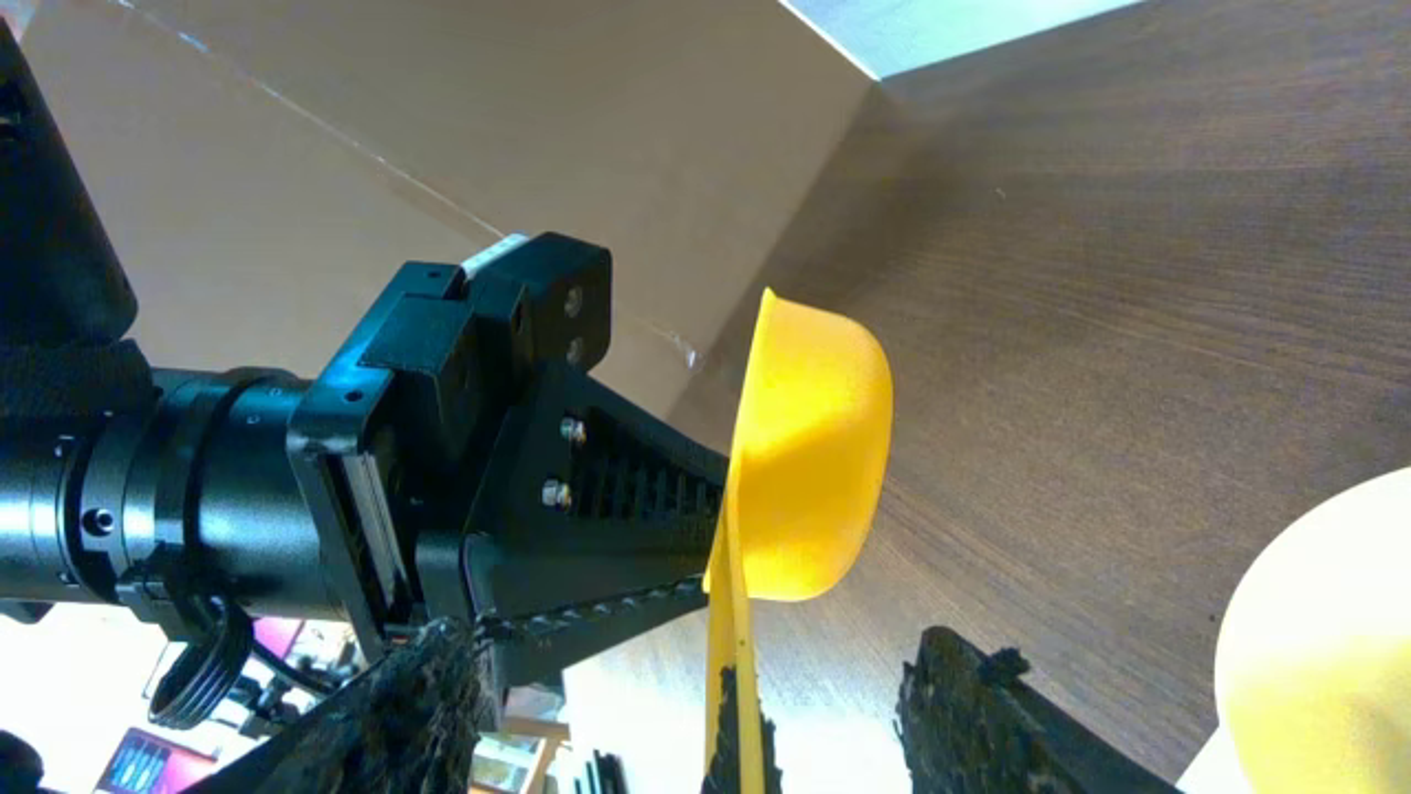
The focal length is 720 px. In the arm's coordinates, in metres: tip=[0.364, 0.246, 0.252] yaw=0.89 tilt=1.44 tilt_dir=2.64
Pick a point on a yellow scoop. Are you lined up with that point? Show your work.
Yellow scoop: at (814, 473)
Spot straight below the gripper: (715, 667)
Error right in the picture ≈ 0.007 m
Error up in the picture ≈ 0.045 m
Picture right, in the arm's axes = (cos(yaw), sin(yaw)) = (cos(0.89), sin(0.89)) = (0.629, 0.777)
Picture up, in the arm's axes = (-sin(yaw), cos(yaw)) = (-0.777, 0.629)
Move = error right × picture right + error up × picture up = 0.007 × (0.629, 0.777) + 0.045 × (-0.777, 0.629) = (-0.031, 0.034) m
New position = tip + move = (0.364, 0.246) + (-0.031, 0.034) = (0.333, 0.280) m
Length of the move = √((-0.031)² + 0.034²) = 0.046 m
Lined up (within 0.02 m)? 0.046 ≥ 0.02, so no
